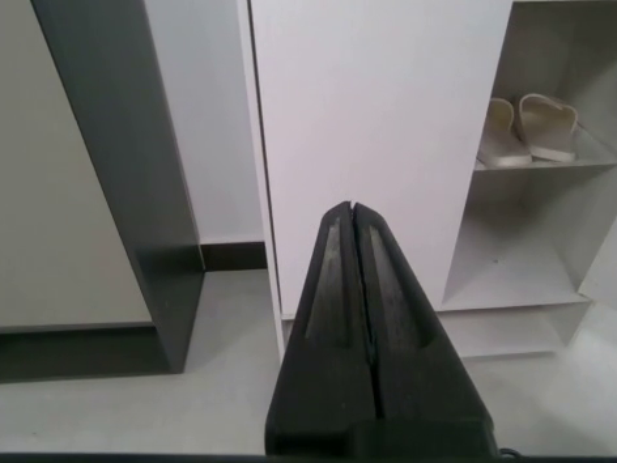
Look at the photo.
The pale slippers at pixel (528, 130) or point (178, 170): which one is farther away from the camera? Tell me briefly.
Point (178, 170).
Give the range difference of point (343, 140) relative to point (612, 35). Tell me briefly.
Estimated -11.1cm.
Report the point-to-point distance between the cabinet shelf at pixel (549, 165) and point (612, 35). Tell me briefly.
It's about 20.0cm.
